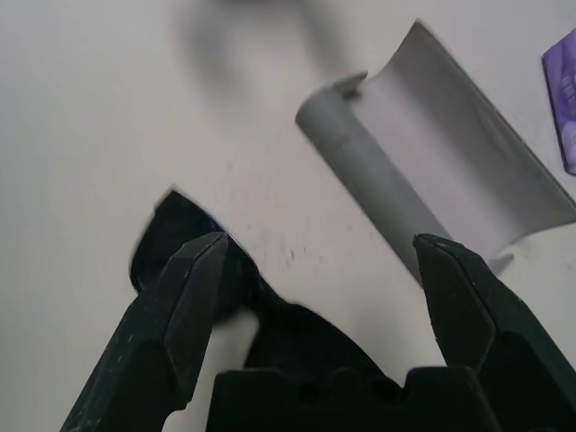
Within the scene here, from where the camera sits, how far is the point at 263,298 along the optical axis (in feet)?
0.622

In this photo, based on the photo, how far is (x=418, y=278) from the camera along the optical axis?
218 mm

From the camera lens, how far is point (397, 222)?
8.38 inches

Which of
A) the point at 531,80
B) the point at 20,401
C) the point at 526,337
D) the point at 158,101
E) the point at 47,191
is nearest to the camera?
the point at 526,337

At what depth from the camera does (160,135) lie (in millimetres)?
200

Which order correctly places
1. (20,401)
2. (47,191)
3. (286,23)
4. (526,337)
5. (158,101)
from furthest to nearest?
(286,23)
(158,101)
(47,191)
(20,401)
(526,337)

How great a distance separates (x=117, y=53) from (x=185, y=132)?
0.062m

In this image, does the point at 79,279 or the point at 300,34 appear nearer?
the point at 79,279

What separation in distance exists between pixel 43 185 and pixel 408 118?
22.7cm

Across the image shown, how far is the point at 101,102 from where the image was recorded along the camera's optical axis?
0.643 ft

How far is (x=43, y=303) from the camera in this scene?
0.521ft

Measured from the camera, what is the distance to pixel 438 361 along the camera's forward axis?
20.8cm

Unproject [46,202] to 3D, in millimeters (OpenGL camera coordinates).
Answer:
(-116, 6, -172)

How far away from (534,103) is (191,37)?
0.914 feet

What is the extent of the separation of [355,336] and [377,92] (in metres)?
0.166

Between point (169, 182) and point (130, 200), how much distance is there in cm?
2.2

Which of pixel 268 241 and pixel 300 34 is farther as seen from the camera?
pixel 300 34

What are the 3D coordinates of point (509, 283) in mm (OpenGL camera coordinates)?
(145, -44, -240)

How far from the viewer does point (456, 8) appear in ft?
1.035

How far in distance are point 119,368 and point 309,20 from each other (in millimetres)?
261

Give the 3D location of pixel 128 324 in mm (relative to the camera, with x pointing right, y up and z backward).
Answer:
(-33, -23, -76)

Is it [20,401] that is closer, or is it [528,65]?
[20,401]

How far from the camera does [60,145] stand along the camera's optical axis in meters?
0.182
